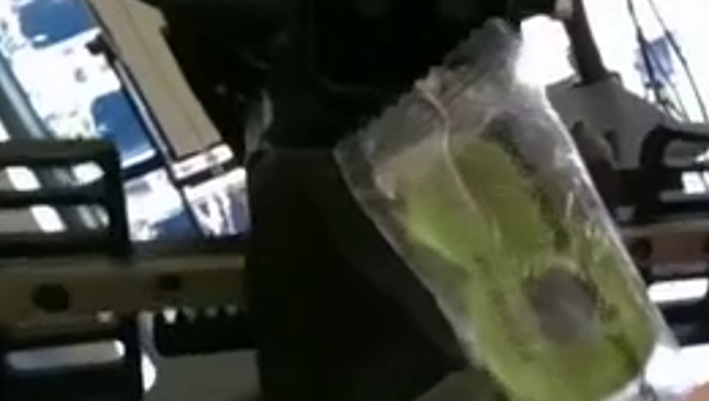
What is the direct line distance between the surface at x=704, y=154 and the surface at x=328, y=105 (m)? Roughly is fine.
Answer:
Somewhere around 0.09 m.
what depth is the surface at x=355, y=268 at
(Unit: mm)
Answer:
Roughly 161 mm from the viewpoint.
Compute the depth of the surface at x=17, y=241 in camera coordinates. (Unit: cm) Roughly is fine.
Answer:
It's roughly 18 cm from the lens.
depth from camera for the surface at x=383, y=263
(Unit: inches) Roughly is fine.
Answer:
The depth is 6 in.
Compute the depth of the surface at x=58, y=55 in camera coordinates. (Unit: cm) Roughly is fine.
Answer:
Somewhere near 384 cm.
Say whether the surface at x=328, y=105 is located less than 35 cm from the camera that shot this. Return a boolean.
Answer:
True
